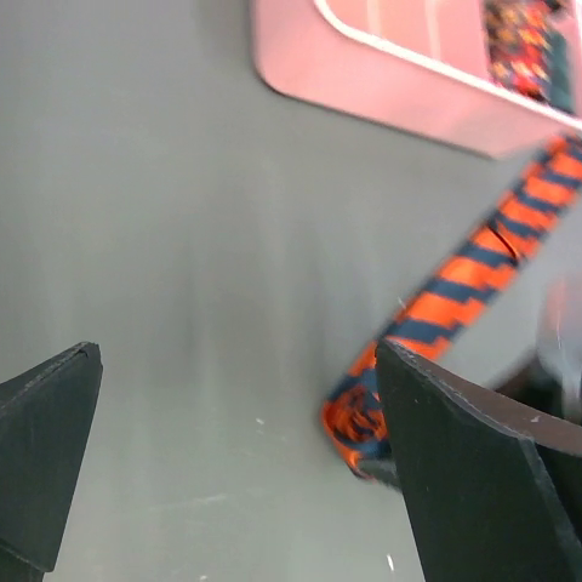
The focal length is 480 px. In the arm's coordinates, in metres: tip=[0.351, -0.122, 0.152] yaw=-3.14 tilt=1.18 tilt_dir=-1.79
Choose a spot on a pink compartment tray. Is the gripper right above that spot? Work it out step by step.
Pink compartment tray: pixel (398, 63)
Spot straight below the gripper: (125, 380)
Gap right in the image ≈ 0.146 m
Gap up in the image ≈ 0.205 m
Image right, in the arm's axes = (cos(yaw), sin(yaw)) = (cos(-3.14), sin(-3.14)) = (-1.000, -0.002)
Image up, in the arm's axes = (-sin(yaw), cos(yaw)) = (0.002, -1.000)
Move = gap right × image right + gap up × image up = 0.146 × (-1.000, -0.002) + 0.205 × (0.002, -1.000) = (-0.146, -0.205) m
Goal = tip + move = (0.351, -0.122) + (-0.146, -0.205) = (0.205, -0.327) m
Length of the move = √((-0.146)² + (-0.205)²) = 0.252 m
Lined up (within 0.02 m)? 0.252 ≥ 0.02, so no
